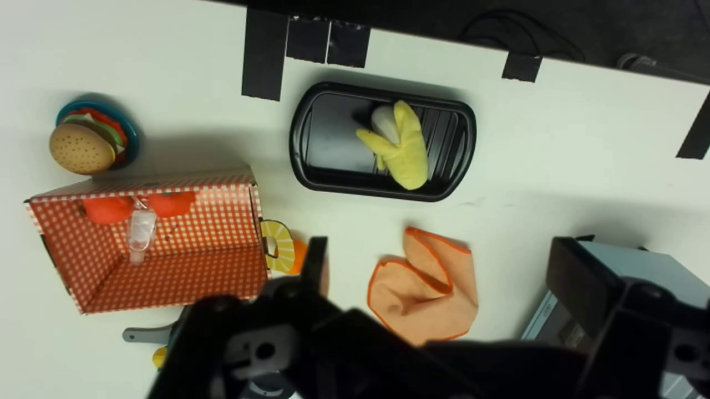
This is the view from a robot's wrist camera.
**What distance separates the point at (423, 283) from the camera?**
The camera is 0.686 m from the point at (423, 283).

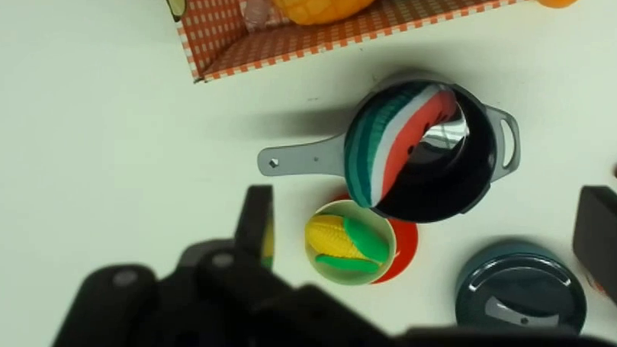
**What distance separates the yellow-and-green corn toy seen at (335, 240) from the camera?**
The camera is 0.487 m from the yellow-and-green corn toy seen at (335, 240).

